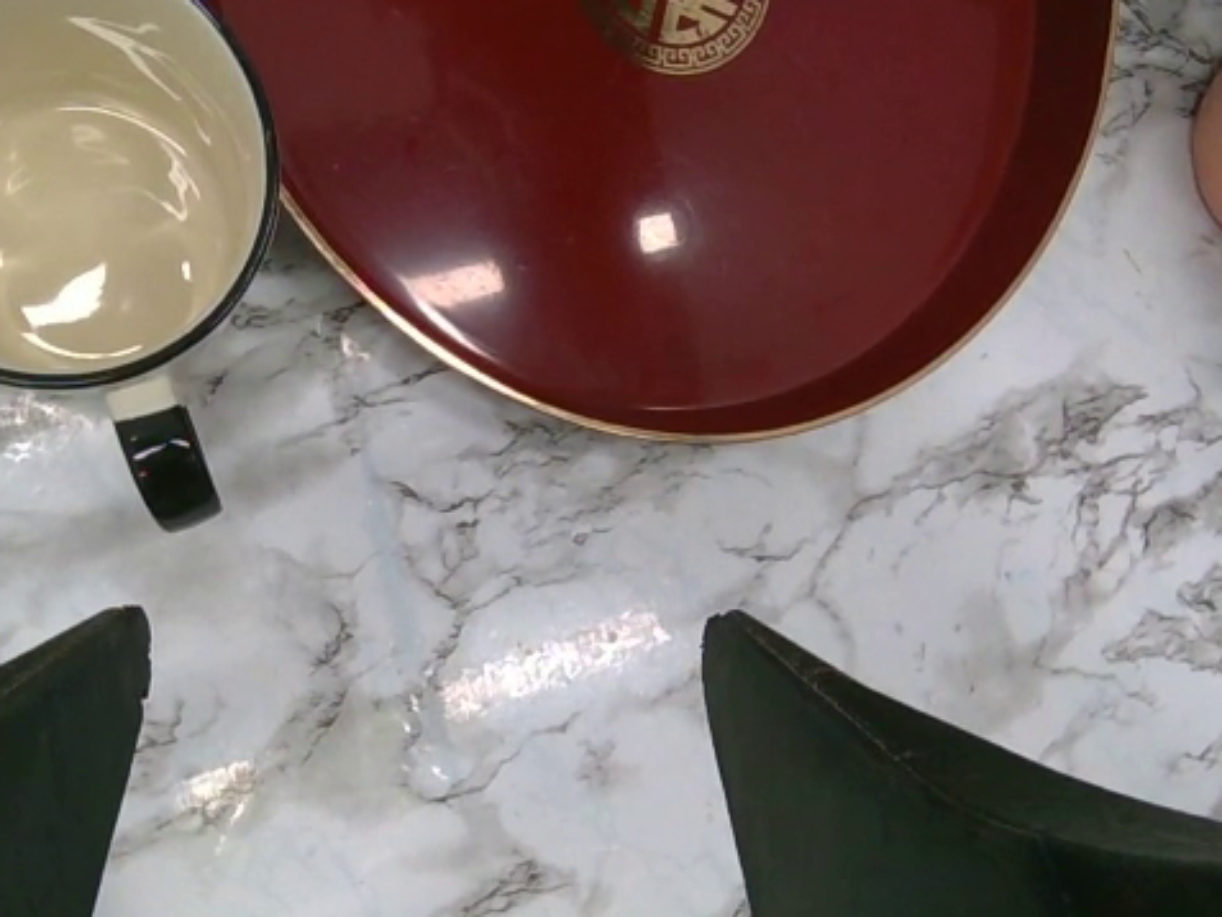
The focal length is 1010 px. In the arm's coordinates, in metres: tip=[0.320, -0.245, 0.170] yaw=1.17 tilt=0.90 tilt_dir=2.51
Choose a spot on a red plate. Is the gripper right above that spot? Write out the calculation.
Red plate: pixel (690, 157)
Going straight down, the gripper lands at: (301, 567)
Gap right in the image ≈ 0.121 m
Gap up in the image ≈ 0.127 m
Image right, in the arm's axes = (cos(yaw), sin(yaw)) = (cos(1.17), sin(1.17)) = (0.390, 0.921)
Image up, in the arm's axes = (-sin(yaw), cos(yaw)) = (-0.921, 0.390)
Move = gap right × image right + gap up × image up = 0.121 × (0.390, 0.921) + 0.127 × (-0.921, 0.390) = (-0.070, 0.161) m
Target = tip + move = (0.320, -0.245) + (-0.070, 0.161) = (0.250, -0.084) m
Length of the move = √((-0.070)² + 0.161²) = 0.176 m
Lined up (within 0.02 m)? 0.176 ≥ 0.02, so no
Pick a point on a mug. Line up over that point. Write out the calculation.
Mug: pixel (34, 149)
Going straight down, the gripper lands at: (301, 567)
Gap right in the image ≈ -0.072 m
Gap up in the image ≈ 0.113 m
Image right, in the arm's axes = (cos(yaw), sin(yaw)) = (cos(1.17), sin(1.17)) = (0.390, 0.921)
Image up, in the arm's axes = (-sin(yaw), cos(yaw)) = (-0.921, 0.390)
Move = gap right × image right + gap up × image up = -0.072 × (0.390, 0.921) + 0.113 × (-0.921, 0.390) = (-0.132, -0.022) m
Target = tip + move = (0.320, -0.245) + (-0.132, -0.022) = (0.188, -0.267) m
Length of the move = √((-0.132)² + (-0.022)²) = 0.134 m
Already lined up (within 0.02 m)? 0.134 ≥ 0.02, so no
